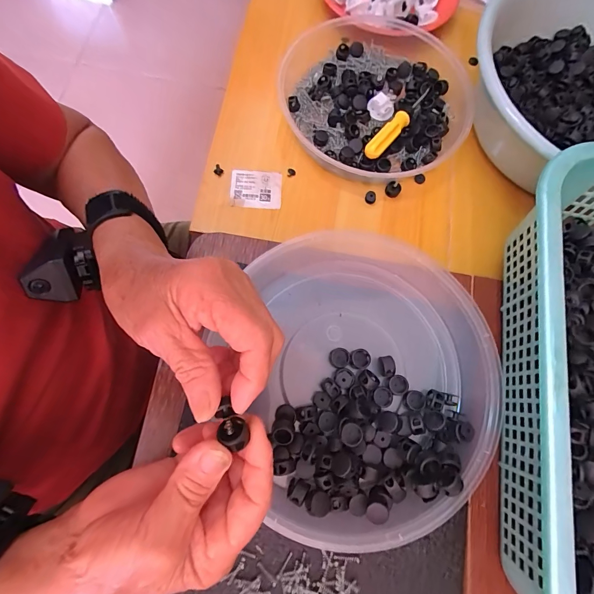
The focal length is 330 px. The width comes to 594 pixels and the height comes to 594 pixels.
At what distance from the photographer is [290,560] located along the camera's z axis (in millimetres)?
257

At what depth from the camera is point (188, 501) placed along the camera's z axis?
173 millimetres

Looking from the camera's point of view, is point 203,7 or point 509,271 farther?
point 203,7

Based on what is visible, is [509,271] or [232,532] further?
[509,271]

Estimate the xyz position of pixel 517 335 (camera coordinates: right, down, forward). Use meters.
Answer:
(0.190, 0.033, 0.285)

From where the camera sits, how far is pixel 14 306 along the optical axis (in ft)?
0.80

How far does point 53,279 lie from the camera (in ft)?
0.73

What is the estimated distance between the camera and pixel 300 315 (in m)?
0.30

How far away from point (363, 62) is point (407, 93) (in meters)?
0.07

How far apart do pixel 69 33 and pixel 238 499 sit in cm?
162.0

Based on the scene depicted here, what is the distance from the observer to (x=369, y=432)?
27.0 centimetres

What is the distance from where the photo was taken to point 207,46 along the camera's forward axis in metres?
1.09

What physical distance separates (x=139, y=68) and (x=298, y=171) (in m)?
1.13

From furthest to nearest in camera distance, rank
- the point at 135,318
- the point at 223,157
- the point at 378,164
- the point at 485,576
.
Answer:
the point at 223,157 > the point at 378,164 > the point at 485,576 > the point at 135,318

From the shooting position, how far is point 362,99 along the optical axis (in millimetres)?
404

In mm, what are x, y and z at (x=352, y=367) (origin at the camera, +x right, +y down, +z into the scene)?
(48, 61, 287)

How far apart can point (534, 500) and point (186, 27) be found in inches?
59.68

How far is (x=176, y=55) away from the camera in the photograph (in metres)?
1.12

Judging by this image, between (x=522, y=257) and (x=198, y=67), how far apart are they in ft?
3.92

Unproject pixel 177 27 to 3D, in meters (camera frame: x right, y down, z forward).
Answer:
(-0.415, -0.940, 1.152)

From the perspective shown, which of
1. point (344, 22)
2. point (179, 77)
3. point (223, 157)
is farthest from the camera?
point (223, 157)

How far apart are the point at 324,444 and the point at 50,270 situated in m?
0.23
